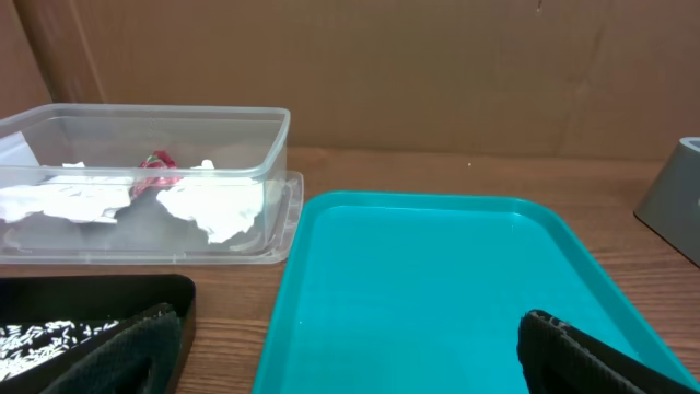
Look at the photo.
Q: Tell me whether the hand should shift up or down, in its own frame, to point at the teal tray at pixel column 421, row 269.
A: down
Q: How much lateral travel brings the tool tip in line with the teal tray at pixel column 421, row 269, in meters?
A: 0.071 meters to the right
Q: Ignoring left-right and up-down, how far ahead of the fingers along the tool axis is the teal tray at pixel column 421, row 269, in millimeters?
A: about 219 millimeters
